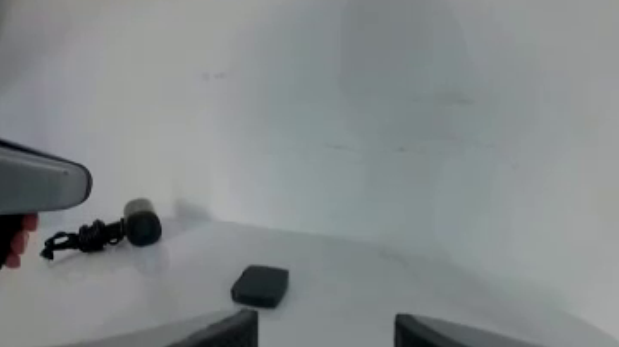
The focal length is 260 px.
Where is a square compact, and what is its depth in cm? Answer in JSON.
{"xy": [258, 287], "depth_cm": 32.2}
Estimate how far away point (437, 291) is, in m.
0.346
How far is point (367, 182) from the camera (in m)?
0.453
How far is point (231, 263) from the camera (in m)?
0.407
